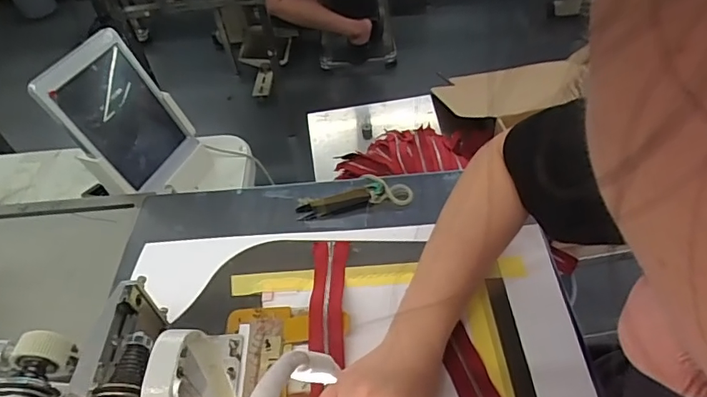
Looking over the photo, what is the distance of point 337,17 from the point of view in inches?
81.52

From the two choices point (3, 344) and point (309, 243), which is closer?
point (3, 344)

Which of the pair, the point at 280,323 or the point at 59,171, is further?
the point at 59,171

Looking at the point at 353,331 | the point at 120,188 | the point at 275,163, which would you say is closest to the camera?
the point at 353,331

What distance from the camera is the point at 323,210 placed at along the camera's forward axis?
1.836ft

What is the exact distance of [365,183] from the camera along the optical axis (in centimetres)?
57.6

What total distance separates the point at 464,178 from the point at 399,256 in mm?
106

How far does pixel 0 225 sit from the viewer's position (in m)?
0.610

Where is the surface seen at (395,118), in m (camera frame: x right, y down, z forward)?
(0.096, -0.180, 1.104)

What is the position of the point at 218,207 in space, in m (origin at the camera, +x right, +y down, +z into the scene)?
(-0.163, 0.011, 0.586)

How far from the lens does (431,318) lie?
417 millimetres

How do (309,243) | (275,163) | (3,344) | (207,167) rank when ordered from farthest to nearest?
(275,163) → (207,167) → (309,243) → (3,344)

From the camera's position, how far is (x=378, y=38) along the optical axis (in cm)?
205.7

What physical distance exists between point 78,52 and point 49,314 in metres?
0.334

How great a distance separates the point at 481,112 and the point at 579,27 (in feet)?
4.954

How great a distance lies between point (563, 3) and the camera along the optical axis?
214.1 centimetres

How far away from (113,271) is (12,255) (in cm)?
13.0

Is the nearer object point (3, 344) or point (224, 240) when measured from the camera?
point (3, 344)

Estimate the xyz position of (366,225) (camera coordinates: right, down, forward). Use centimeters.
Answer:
(1.5, 3.0, 54.1)

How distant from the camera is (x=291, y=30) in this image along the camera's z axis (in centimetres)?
238.8

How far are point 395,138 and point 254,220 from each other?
1.354 feet

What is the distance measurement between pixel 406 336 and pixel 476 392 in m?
0.076

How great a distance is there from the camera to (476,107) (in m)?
1.213
